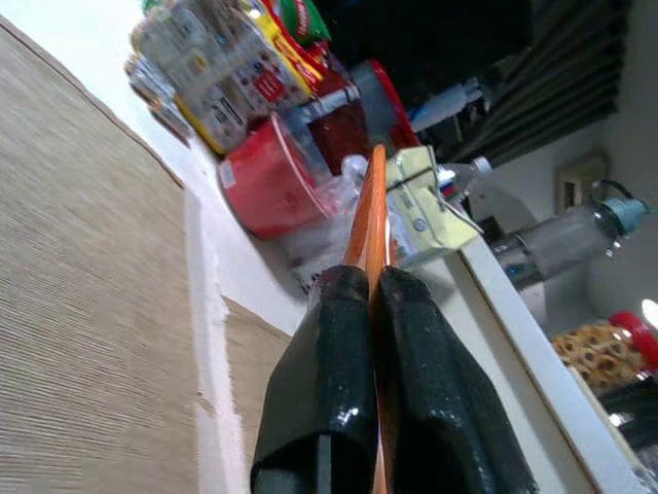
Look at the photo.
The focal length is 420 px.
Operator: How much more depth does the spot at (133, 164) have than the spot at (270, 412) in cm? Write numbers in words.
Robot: twenty-three centimetres
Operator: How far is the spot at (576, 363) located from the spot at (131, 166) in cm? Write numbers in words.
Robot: sixty-eight centimetres
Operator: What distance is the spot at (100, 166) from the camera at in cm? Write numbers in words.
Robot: twenty-five centimetres
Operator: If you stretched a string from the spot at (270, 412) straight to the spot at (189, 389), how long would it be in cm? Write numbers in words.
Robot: nineteen centimetres
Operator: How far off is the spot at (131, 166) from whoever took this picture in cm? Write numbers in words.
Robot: twenty-nine centimetres
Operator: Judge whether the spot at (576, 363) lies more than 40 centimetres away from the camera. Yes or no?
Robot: yes
